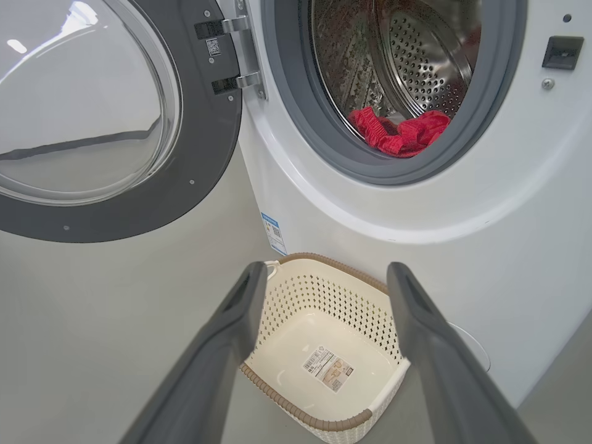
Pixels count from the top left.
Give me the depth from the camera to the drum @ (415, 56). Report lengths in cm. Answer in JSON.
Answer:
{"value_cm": 56.3}
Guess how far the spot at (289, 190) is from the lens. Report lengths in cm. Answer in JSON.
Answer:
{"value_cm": 53.7}
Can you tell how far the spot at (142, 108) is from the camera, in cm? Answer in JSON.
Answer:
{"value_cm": 42.0}
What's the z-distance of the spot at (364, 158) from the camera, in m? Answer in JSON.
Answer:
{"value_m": 0.415}
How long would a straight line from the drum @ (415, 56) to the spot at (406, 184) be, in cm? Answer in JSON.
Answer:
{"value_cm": 35.0}
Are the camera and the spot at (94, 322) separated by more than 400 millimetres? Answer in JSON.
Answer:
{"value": true}
